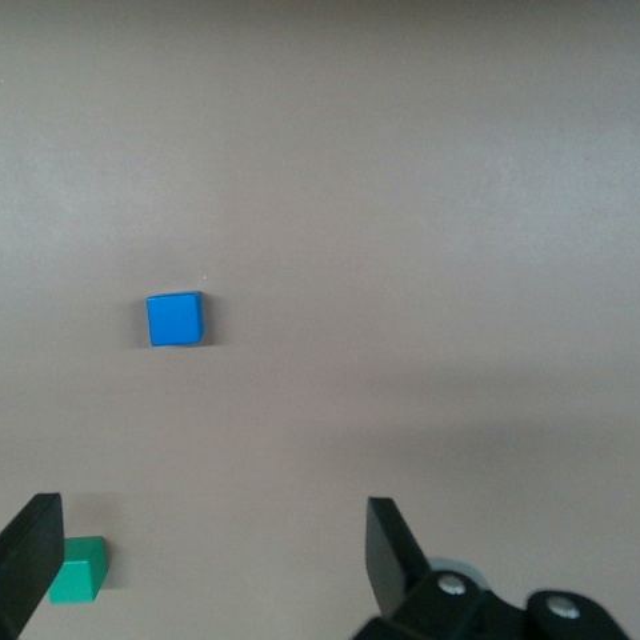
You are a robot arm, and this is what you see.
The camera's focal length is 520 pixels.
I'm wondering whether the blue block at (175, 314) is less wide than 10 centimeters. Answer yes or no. yes
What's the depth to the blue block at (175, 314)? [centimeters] 51.4 centimeters
